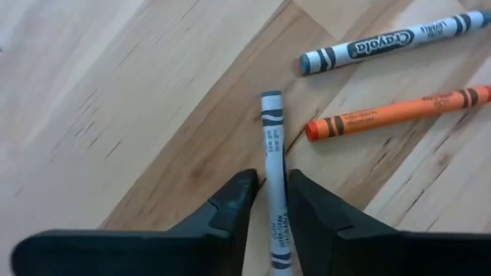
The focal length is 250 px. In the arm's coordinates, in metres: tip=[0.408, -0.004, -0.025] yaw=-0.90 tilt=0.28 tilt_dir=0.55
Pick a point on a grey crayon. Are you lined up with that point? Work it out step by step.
Grey crayon: at (271, 146)
Spot straight below the gripper: (270, 183)
Offset right in the image ≈ -0.001 m
Offset up in the image ≈ 0.018 m
Image right, in the arm's axes = (cos(yaw), sin(yaw)) = (cos(-0.90), sin(-0.90)) = (0.622, -0.783)
Image up, in the arm's axes = (-sin(yaw), cos(yaw)) = (0.783, 0.622)
Move = offset right × image right + offset up × image up = -0.001 × (0.622, -0.783) + 0.018 × (0.783, 0.622) = (0.013, 0.012) m
Target = tip + move = (0.408, -0.004) + (0.013, 0.012) = (0.421, 0.008) m
Length of the move = √(0.013² + 0.012²) = 0.018 m
Lined up (within 0.02 m)? 0.018 < 0.02, so yes
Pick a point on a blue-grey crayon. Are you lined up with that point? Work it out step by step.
Blue-grey crayon: at (383, 44)
Spot straight below the gripper: (270, 183)
Offset right in the image ≈ 0.039 m
Offset up in the image ≈ 0.055 m
Image right, in the arm's axes = (cos(yaw), sin(yaw)) = (cos(-0.90), sin(-0.90)) = (0.622, -0.783)
Image up, in the arm's axes = (-sin(yaw), cos(yaw)) = (0.783, 0.622)
Move = offset right × image right + offset up × image up = 0.039 × (0.622, -0.783) + 0.055 × (0.783, 0.622) = (0.067, 0.004) m
Target = tip + move = (0.408, -0.004) + (0.067, 0.004) = (0.475, 0.000) m
Length of the move = √(0.067² + 0.004²) = 0.067 m
Lined up (within 0.02 m)? 0.067 ≥ 0.02, so no
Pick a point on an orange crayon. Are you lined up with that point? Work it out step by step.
Orange crayon: at (393, 113)
Spot straight below the gripper: (270, 183)
Offset right in the image ≈ 0.043 m
Offset up in the image ≈ 0.030 m
Image right, in the arm's axes = (cos(yaw), sin(yaw)) = (cos(-0.90), sin(-0.90)) = (0.622, -0.783)
Image up, in the arm's axes = (-sin(yaw), cos(yaw)) = (0.783, 0.622)
Move = offset right × image right + offset up × image up = 0.043 × (0.622, -0.783) + 0.030 × (0.783, 0.622) = (0.050, -0.015) m
Target = tip + move = (0.408, -0.004) + (0.050, -0.015) = (0.458, -0.019) m
Length of the move = √(0.050² + (-0.015)²) = 0.052 m
Lined up (within 0.02 m)? 0.052 ≥ 0.02, so no
